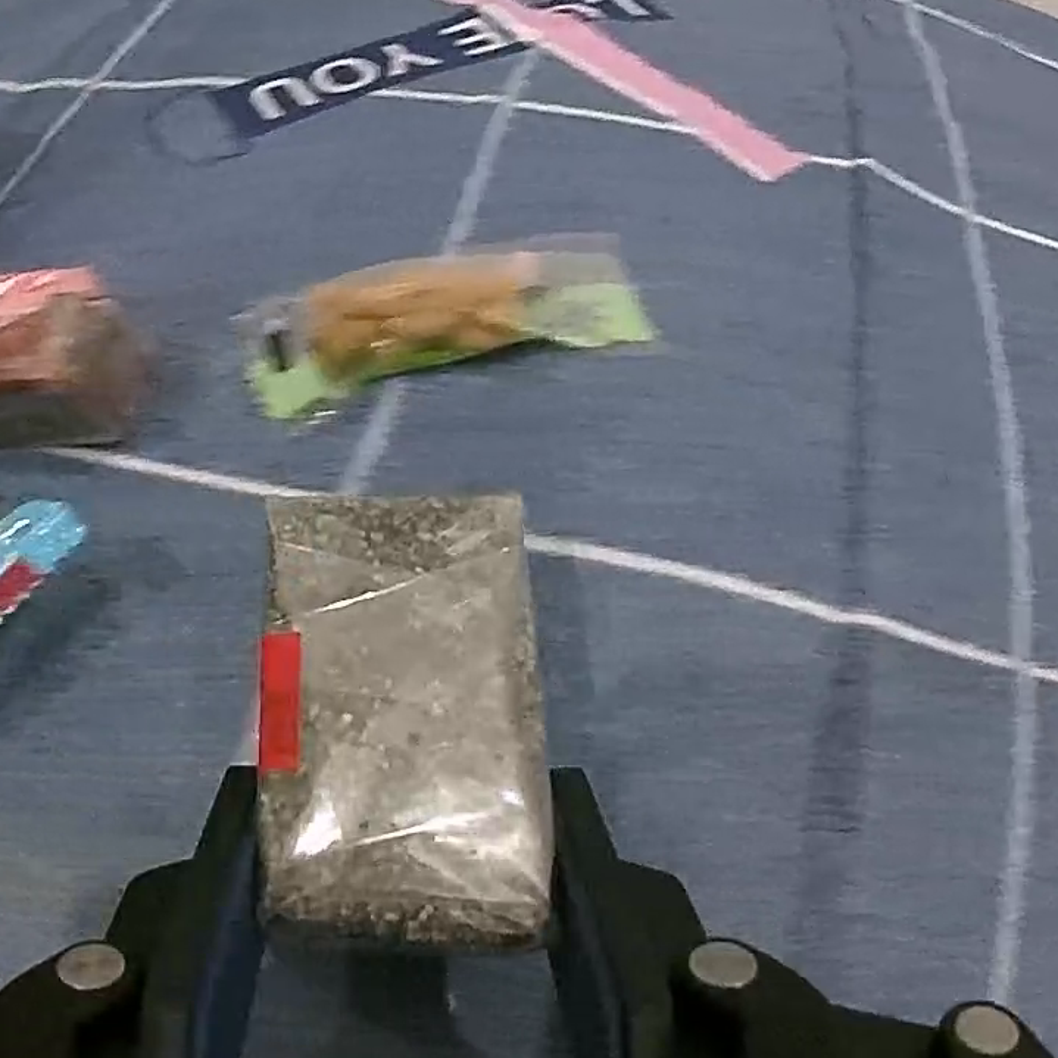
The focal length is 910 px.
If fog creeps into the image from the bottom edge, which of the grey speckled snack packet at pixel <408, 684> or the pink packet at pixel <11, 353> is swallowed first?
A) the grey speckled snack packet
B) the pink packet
A

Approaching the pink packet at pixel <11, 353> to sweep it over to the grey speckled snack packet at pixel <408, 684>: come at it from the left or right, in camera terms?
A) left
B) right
A

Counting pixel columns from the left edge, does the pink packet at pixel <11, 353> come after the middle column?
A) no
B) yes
A

